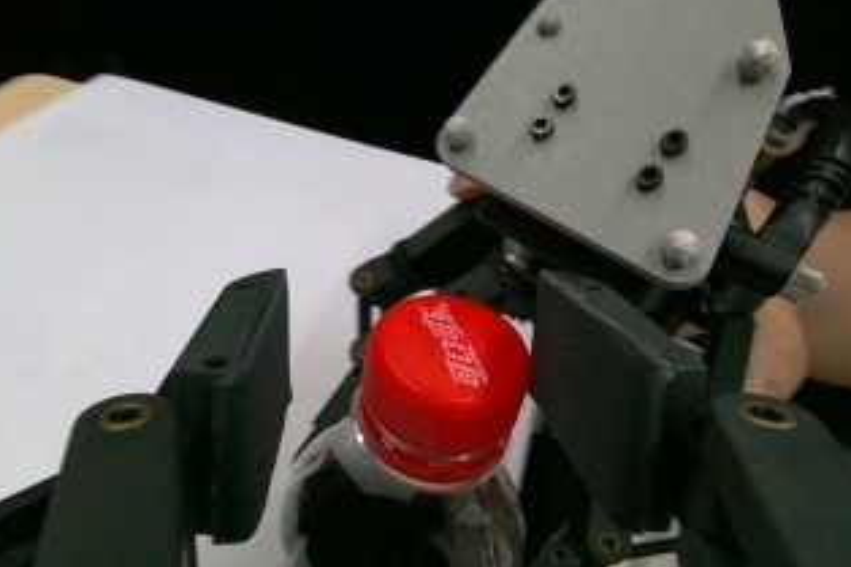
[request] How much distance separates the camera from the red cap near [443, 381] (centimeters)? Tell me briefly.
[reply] The red cap near [443, 381] sits 10 centimeters from the camera.
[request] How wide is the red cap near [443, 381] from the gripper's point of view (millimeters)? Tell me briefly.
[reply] The red cap near [443, 381] is approximately 29 millimeters in width.
